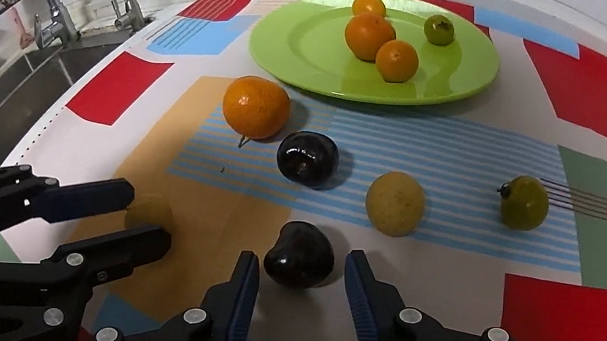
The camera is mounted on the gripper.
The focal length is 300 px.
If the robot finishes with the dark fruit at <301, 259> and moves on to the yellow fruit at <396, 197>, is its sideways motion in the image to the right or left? right
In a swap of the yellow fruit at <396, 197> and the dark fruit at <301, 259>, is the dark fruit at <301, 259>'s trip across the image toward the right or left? right
